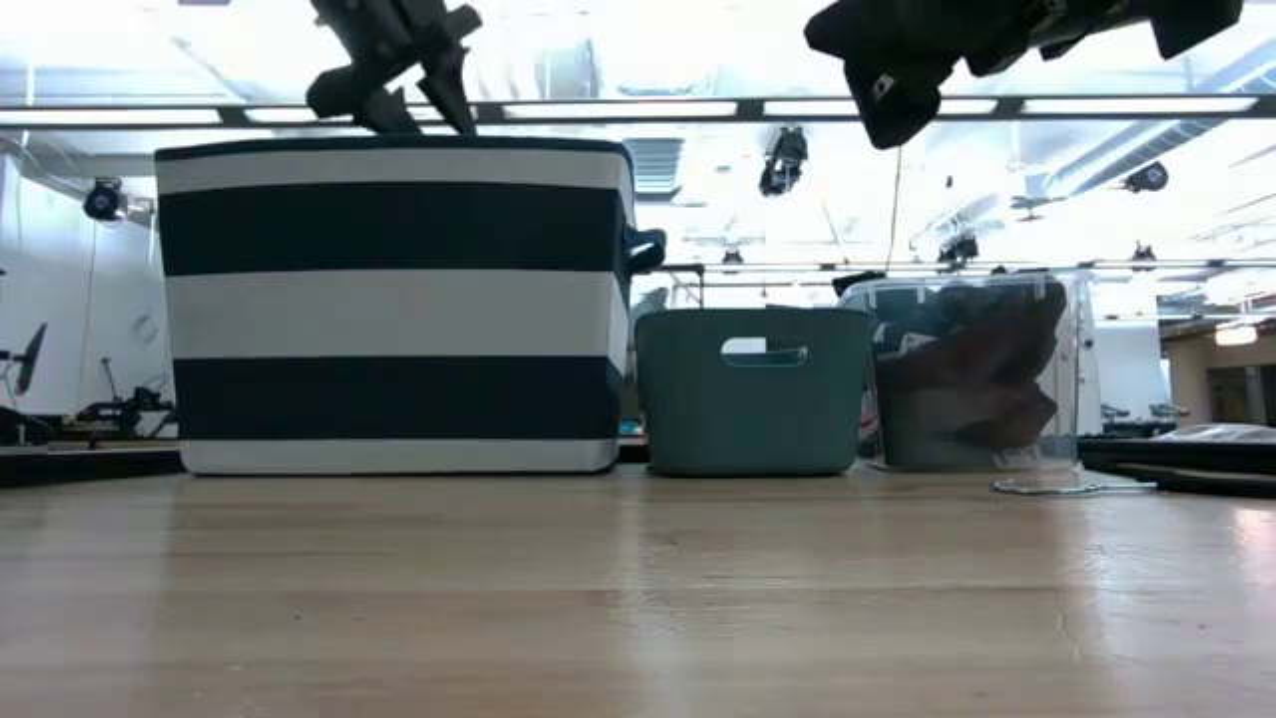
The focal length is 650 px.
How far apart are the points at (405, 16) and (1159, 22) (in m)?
0.528
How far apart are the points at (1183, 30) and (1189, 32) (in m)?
0.003
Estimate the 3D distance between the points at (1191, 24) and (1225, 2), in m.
0.016
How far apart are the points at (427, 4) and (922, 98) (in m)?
0.451
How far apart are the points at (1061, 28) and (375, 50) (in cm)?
47.9
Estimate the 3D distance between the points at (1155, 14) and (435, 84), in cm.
47.9
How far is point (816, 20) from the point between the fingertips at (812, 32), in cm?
0.6
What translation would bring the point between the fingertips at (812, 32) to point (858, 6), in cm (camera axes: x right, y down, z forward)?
1.8, -0.8, -0.7
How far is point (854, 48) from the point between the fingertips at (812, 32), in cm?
2.1
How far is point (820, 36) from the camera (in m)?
0.282
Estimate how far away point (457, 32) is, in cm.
50.8
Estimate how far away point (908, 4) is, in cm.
27.9
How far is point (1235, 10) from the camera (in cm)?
30.9
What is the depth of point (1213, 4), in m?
0.313
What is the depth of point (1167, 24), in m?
0.335
